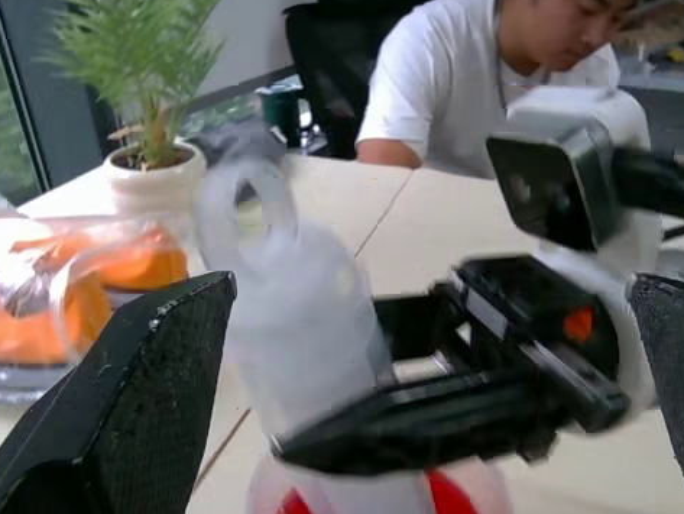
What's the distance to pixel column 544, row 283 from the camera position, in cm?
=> The depth is 17.5 centimeters.
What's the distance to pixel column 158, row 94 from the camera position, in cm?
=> The depth is 49.9 centimeters.
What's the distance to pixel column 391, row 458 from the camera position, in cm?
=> The depth is 14.0 centimeters.
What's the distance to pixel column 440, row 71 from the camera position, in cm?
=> The depth is 89.8 centimeters.
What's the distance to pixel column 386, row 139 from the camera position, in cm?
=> The depth is 86.6 centimeters.
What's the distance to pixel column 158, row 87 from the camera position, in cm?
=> The depth is 49.3 centimeters.
